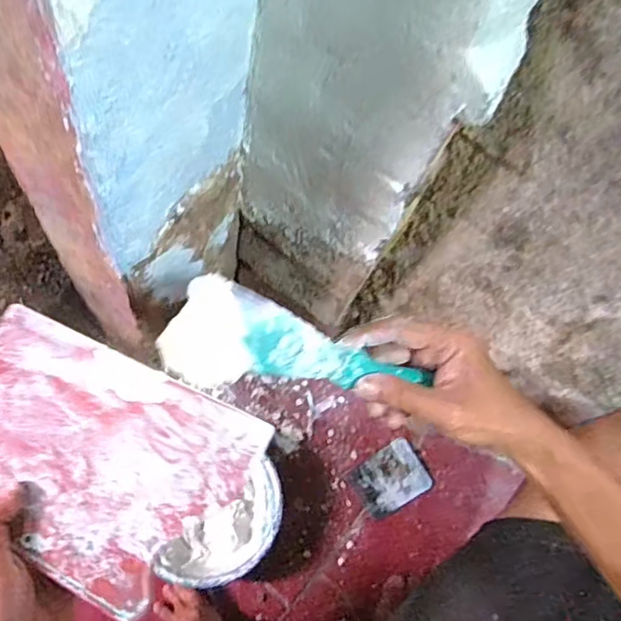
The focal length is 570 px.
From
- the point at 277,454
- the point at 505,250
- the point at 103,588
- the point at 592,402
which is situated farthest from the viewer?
the point at 277,454

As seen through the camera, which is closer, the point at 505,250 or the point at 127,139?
the point at 127,139

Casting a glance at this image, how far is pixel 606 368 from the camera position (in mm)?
593

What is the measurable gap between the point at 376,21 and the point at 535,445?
29.5 cm

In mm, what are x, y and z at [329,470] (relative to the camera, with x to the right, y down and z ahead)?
(20, 227, 789)

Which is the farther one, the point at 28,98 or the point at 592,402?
the point at 592,402

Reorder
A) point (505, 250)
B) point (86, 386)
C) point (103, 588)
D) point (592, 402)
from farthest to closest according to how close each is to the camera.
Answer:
point (592, 402) → point (505, 250) → point (86, 386) → point (103, 588)

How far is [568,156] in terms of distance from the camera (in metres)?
0.457

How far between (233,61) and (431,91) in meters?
0.160

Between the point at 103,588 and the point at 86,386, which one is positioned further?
the point at 86,386

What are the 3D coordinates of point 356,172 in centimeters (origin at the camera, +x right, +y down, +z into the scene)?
(3.3, -11.6, 52.0)

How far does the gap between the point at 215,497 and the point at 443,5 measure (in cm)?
32.3

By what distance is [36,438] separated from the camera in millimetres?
345

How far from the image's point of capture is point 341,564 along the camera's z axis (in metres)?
0.748

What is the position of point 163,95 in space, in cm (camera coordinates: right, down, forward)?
(-10.7, -14.9, 40.5)

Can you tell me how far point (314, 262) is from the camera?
68.2cm

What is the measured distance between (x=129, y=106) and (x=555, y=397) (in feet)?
1.778

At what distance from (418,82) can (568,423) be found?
0.442 meters

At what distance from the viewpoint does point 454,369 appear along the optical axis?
1.222 feet

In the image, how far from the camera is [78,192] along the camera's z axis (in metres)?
0.451

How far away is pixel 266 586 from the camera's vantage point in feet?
2.363

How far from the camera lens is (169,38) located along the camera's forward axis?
37.0 centimetres

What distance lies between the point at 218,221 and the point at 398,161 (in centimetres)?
25.5
